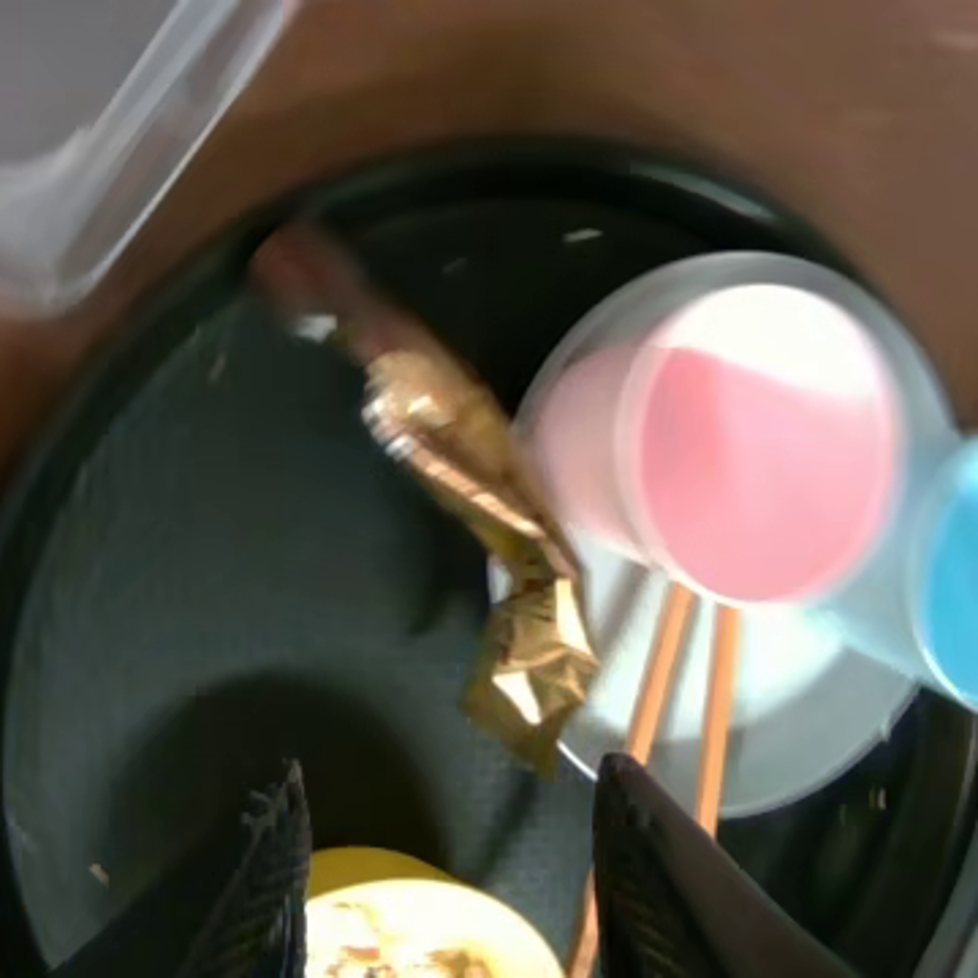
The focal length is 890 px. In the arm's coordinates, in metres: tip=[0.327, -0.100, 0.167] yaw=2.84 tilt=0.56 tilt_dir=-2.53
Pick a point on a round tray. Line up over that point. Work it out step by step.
Round tray: at (224, 596)
Where the gripper would land: (243, 590)
Error right in the picture: about -0.006 m
Error up in the picture: about -0.002 m
Picture right, in the arm's axes = (cos(yaw), sin(yaw)) = (cos(2.84), sin(2.84)) = (-0.955, 0.297)
Picture up, in the arm's axes = (-sin(yaw), cos(yaw)) = (-0.297, -0.955)
Move = error right * picture right + error up * picture up = -0.006 * (-0.955, 0.297) + (-0.002) * (-0.297, -0.955) = (0.006, 0.000) m
New position = tip + move = (0.327, -0.100) + (0.006, 0.000) = (0.333, -0.100) m
Length of the move = sqrt(0.006^2 + 0.000^2) = 0.006 m
Lined up before moving (within 0.02 m)? 0.006 < 0.02, so yes
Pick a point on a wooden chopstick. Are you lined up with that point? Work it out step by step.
Wooden chopstick: at (639, 721)
Where the gripper would land: (243, 590)
Error right in the picture: about 0.122 m
Error up in the picture: about -0.044 m
Picture right, in the arm's axes = (cos(yaw), sin(yaw)) = (cos(2.84), sin(2.84)) = (-0.955, 0.297)
Picture up, in the arm's axes = (-sin(yaw), cos(yaw)) = (-0.297, -0.955)
Move = error right * picture right + error up * picture up = 0.122 * (-0.955, 0.297) + (-0.044) * (-0.297, -0.955) = (-0.103, 0.078) m
New position = tip + move = (0.327, -0.100) + (-0.103, 0.078) = (0.224, -0.022) m
Length of the move = sqrt((-0.103)^2 + 0.078^2) = 0.129 m
Lined up (within 0.02 m)? 0.129 >= 0.02, so no
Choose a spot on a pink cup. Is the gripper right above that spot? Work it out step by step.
Pink cup: at (718, 430)
Where the gripper would land: (243, 590)
Error right in the picture: about 0.119 m
Error up in the picture: about 0.048 m
Picture right, in the arm's axes = (cos(yaw), sin(yaw)) = (cos(2.84), sin(2.84)) = (-0.955, 0.297)
Picture up, in the arm's axes = (-sin(yaw), cos(yaw)) = (-0.297, -0.955)
Move = error right * picture right + error up * picture up = 0.119 * (-0.955, 0.297) + 0.048 * (-0.297, -0.955) = (-0.128, -0.010) m
New position = tip + move = (0.327, -0.100) + (-0.128, -0.010) = (0.199, -0.110) m
Length of the move = sqrt((-0.128)^2 + (-0.010)^2) = 0.128 m
Lined up (within 0.02 m)? 0.128 >= 0.02, so no
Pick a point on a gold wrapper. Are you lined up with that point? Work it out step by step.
Gold wrapper: at (436, 417)
Where the gripper would land: (243, 590)
Error right in the picture: about 0.044 m
Error up in the picture: about 0.049 m
Picture right, in the arm's axes = (cos(yaw), sin(yaw)) = (cos(2.84), sin(2.84)) = (-0.955, 0.297)
Picture up, in the arm's axes = (-sin(yaw), cos(yaw)) = (-0.297, -0.955)
Move = error right * picture right + error up * picture up = 0.044 * (-0.955, 0.297) + 0.049 * (-0.297, -0.955) = (-0.057, -0.034) m
New position = tip + move = (0.327, -0.100) + (-0.057, -0.034) = (0.270, -0.134) m
Length of the move = sqrt((-0.057)^2 + (-0.034)^2) = 0.066 m
Lined up (within 0.02 m)? 0.066 >= 0.02, so no
